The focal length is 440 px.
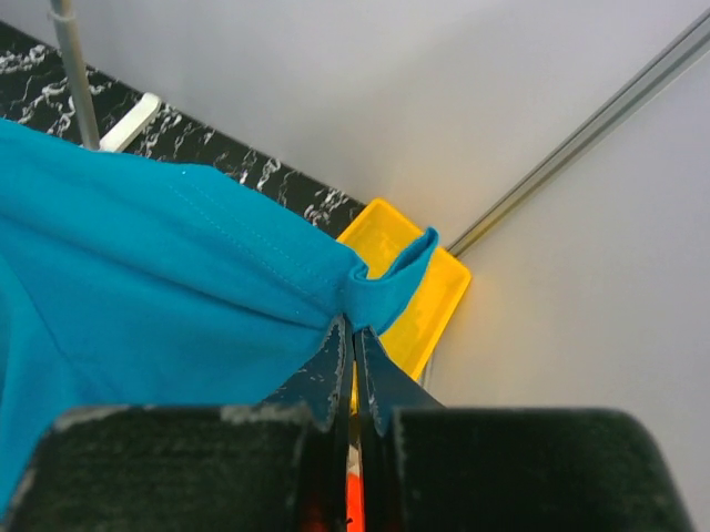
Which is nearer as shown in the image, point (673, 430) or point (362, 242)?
point (673, 430)

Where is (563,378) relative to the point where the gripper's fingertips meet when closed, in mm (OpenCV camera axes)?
(245, 109, 367)

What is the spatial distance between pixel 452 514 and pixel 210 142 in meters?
0.90

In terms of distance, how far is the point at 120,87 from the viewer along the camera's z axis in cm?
80.8

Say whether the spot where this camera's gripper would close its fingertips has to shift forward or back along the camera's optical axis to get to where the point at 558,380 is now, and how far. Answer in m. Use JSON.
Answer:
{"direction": "forward", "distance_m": 0.371}

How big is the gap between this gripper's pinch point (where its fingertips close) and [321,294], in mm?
18

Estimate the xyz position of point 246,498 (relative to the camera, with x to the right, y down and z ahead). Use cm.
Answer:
(-0.8, 1.5, 2.9)

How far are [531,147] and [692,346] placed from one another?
426 millimetres

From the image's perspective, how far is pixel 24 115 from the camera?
703 millimetres

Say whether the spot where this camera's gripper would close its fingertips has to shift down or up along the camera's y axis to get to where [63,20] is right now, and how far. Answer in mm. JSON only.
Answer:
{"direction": "up", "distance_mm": 313}

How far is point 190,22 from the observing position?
68.7cm

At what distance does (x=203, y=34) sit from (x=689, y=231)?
73.3cm

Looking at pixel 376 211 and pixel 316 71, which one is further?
pixel 376 211

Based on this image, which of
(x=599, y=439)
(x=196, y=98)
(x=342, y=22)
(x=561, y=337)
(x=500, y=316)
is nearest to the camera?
(x=599, y=439)

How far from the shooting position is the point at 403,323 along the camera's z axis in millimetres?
810

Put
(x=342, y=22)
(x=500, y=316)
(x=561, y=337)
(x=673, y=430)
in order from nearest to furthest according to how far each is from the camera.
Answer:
(x=673, y=430) → (x=561, y=337) → (x=342, y=22) → (x=500, y=316)

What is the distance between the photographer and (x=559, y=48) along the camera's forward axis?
0.59 metres

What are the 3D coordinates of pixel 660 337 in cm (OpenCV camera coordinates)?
(29.6, 6.6, 42.3)

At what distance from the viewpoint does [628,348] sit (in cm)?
44.9

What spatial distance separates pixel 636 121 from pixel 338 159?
0.49 m

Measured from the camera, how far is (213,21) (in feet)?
2.22

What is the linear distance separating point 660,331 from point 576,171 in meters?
0.33

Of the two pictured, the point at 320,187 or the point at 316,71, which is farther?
the point at 320,187

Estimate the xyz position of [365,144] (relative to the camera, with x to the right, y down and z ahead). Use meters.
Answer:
(0.011, -0.233, 0.802)

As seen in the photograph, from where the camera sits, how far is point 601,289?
517 millimetres

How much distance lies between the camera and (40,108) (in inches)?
28.38

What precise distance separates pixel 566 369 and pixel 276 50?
63.1 centimetres
